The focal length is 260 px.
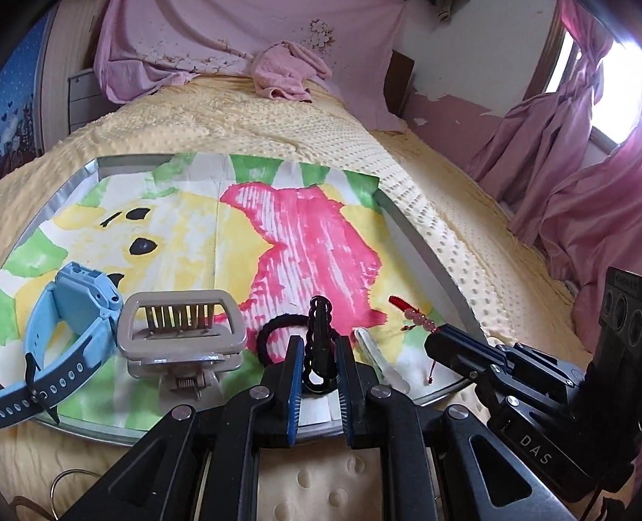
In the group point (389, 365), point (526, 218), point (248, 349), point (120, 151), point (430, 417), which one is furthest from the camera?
point (526, 218)

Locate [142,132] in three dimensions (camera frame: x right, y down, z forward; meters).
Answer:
(-0.259, -0.196, 0.271)

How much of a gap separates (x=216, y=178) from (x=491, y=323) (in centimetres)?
33.5

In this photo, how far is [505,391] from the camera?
92 mm

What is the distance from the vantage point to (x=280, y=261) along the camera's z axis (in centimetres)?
19.9

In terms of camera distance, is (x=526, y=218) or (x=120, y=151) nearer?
(x=120, y=151)

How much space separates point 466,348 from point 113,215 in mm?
288

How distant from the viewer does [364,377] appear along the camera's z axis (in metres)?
0.086

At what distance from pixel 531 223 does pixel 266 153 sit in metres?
0.821

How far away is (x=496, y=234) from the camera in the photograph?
621 mm

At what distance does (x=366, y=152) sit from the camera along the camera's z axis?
51.2cm

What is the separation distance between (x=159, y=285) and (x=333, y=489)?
15.9 cm

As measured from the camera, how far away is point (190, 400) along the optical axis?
0.092 meters

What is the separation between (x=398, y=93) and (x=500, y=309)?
1.618 m

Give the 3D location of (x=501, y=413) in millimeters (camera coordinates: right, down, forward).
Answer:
(82, 67, 78)

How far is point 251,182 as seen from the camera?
0.251 meters

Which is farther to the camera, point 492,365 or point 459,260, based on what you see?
point 459,260

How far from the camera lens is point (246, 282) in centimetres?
17.2

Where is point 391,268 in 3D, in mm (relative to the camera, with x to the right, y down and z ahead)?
(68, 7, 240)

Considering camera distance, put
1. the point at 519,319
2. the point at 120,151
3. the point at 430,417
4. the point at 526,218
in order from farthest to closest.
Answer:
the point at 526,218, the point at 519,319, the point at 120,151, the point at 430,417

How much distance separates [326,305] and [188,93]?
84.1 centimetres

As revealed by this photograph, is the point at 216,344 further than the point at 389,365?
No

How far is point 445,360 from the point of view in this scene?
0.434 ft
